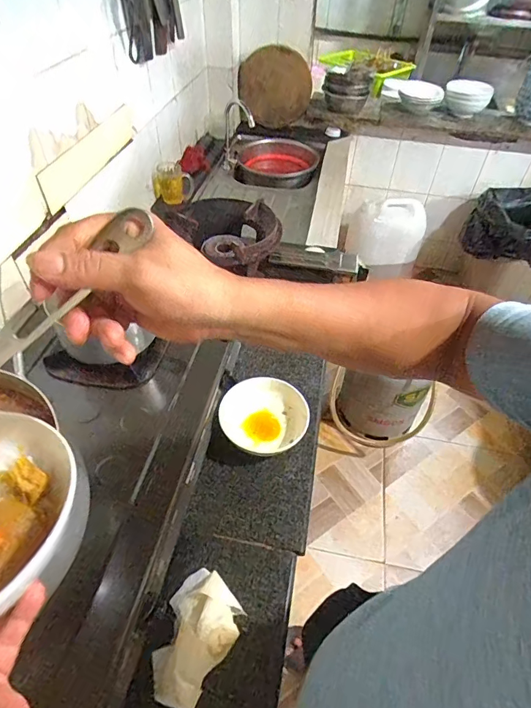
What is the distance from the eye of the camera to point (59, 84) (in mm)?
1141

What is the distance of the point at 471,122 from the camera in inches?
84.18

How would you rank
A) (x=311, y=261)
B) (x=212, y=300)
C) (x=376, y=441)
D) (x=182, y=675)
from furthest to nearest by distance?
(x=376, y=441) → (x=311, y=261) → (x=182, y=675) → (x=212, y=300)

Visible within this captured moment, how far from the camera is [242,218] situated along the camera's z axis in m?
1.20

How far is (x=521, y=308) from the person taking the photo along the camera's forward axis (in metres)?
0.34

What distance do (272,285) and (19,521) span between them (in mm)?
275

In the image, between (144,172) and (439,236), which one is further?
(439,236)

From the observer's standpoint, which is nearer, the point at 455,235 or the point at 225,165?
the point at 225,165

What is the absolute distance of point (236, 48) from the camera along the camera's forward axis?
181.1 centimetres

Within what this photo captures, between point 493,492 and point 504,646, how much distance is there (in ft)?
4.95

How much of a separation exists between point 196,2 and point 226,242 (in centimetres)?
109.5

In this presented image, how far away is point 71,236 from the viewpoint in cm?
26.4

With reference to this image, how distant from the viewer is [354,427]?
1.57m

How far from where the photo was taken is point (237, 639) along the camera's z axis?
61.8cm

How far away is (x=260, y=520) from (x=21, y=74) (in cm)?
123.8

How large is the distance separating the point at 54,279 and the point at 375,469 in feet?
4.83

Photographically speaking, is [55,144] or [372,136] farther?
[372,136]

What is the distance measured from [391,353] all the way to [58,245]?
0.27 m

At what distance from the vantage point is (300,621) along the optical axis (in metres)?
1.22

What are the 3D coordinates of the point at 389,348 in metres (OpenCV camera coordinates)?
(0.107, -0.005, 0.368)

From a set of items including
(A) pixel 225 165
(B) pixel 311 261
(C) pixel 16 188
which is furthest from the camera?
(A) pixel 225 165

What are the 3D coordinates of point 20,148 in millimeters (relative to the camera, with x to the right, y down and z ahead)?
(-489, -411, 852)

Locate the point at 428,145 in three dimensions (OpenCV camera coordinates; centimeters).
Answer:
(82.0, -104.8, 213.3)
